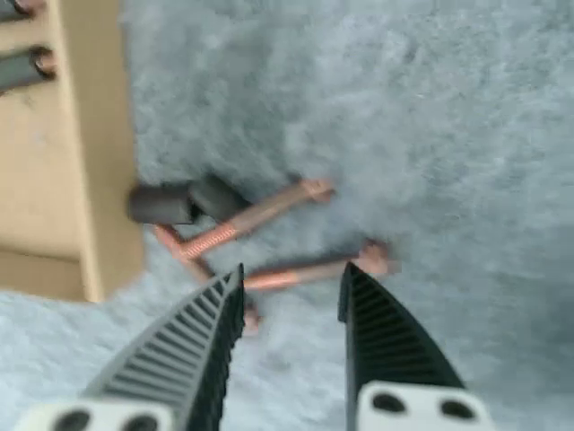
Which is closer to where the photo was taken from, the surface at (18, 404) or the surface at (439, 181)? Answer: The surface at (439, 181) is closer.
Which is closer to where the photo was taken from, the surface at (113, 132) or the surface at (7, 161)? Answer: The surface at (113, 132) is closer.
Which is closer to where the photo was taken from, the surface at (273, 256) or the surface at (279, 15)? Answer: The surface at (279, 15) is closer.
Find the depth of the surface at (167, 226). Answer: Estimated at 0.211 m.
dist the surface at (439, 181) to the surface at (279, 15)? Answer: They're about 0.096 m apart.
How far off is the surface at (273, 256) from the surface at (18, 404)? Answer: Somewhere around 0.252 m.
